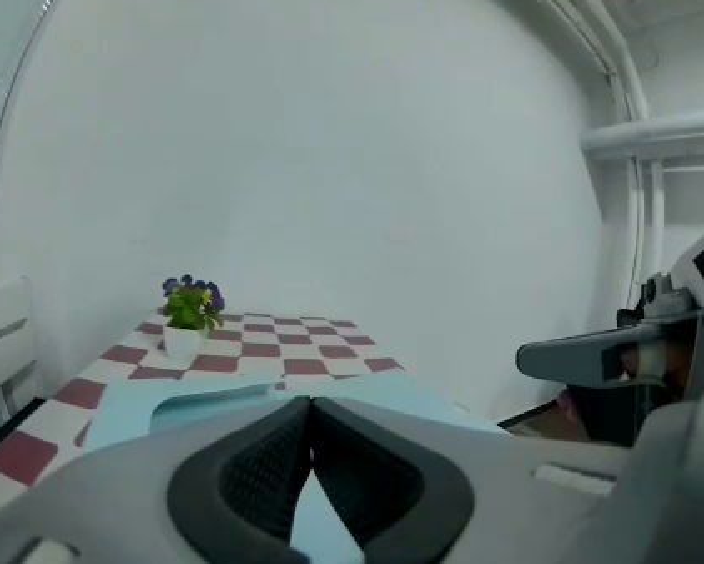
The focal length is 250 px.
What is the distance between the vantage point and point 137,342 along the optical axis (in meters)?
0.39

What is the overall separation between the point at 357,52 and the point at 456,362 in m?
1.35

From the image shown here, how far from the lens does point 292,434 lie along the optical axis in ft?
0.27

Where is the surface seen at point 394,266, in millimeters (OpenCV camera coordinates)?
(155, -57, 920)

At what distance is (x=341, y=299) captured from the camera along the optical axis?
0.86 metres

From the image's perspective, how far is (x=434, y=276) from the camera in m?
1.00

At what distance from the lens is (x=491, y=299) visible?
1161 millimetres

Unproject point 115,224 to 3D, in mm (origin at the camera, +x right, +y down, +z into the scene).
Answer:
(-697, -176, 545)

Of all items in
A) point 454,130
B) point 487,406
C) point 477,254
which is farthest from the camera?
point 487,406

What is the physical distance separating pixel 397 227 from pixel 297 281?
0.41m

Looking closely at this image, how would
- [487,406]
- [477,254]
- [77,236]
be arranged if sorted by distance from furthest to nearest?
[487,406] → [477,254] → [77,236]

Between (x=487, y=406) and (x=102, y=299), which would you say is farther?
(x=487, y=406)

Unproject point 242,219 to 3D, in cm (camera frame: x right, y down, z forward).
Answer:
(-32.4, -19.1, 69.5)

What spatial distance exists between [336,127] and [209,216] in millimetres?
499

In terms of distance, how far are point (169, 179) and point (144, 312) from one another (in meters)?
0.42

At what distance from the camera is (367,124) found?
2.602 feet

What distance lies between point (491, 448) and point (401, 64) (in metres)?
1.17

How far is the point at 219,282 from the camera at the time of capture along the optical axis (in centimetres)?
69.9

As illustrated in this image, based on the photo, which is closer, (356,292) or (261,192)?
(261,192)

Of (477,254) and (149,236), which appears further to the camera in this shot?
(477,254)

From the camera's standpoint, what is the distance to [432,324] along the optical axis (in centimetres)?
104.0

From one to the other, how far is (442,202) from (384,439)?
1.02 metres

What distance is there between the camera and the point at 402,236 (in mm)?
913
